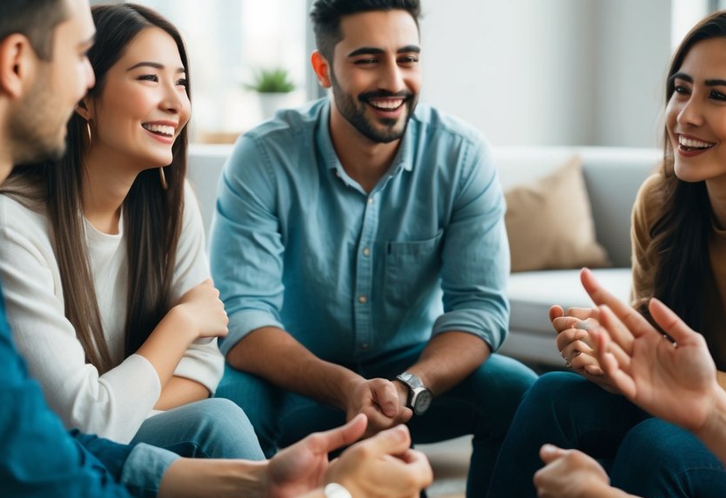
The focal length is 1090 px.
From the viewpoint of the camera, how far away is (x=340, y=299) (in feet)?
8.37

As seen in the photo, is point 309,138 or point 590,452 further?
point 309,138

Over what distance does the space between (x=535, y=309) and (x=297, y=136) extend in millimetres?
1288

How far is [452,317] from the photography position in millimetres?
2467

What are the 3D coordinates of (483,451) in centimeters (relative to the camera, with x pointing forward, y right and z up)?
(248, 27, -46)

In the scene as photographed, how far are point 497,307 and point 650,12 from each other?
111 inches

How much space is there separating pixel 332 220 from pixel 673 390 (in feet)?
4.12

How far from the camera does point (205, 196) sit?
11.5 ft

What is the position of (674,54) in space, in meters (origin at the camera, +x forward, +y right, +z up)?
(2.18, 0.63, 0.39)

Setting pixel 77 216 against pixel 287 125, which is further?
pixel 287 125

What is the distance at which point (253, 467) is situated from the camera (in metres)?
1.43

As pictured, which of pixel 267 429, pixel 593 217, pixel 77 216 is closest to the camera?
pixel 77 216

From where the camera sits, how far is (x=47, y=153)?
4.03ft

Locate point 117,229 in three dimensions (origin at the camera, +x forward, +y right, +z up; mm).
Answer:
(2019, -452, 36)

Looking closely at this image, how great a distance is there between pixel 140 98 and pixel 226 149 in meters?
1.63

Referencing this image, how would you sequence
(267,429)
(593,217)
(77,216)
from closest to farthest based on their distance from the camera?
(77,216) → (267,429) → (593,217)

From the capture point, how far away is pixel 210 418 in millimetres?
1853

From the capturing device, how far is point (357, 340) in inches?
100

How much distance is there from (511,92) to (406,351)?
266 cm

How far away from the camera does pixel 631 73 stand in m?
5.00

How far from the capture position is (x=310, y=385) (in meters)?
2.31

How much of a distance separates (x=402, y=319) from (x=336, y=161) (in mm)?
405

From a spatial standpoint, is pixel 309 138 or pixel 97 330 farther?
pixel 309 138
